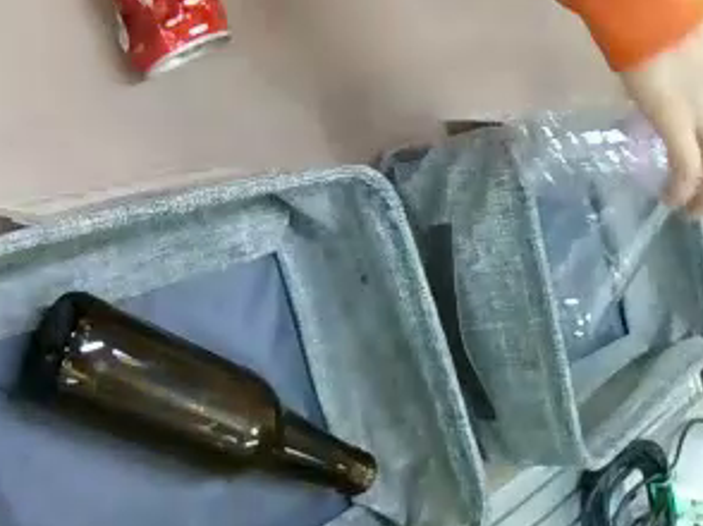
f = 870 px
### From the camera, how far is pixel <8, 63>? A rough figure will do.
Relative to the camera, pixel <8, 63> sits at a depth of 415 millimeters.

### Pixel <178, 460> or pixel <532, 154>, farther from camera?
Ranking pixel <178, 460> and pixel <532, 154> by depth, the farther comes out as pixel <532, 154>.

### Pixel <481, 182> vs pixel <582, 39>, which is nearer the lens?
Between pixel <582, 39> and pixel <481, 182>, the nearer to the camera turns out to be pixel <481, 182>.

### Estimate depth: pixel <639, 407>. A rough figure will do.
The depth at pixel <639, 407> is 595 millimeters.

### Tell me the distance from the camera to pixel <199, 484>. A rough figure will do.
Judging by eye, pixel <199, 484> is 435 millimeters from the camera.

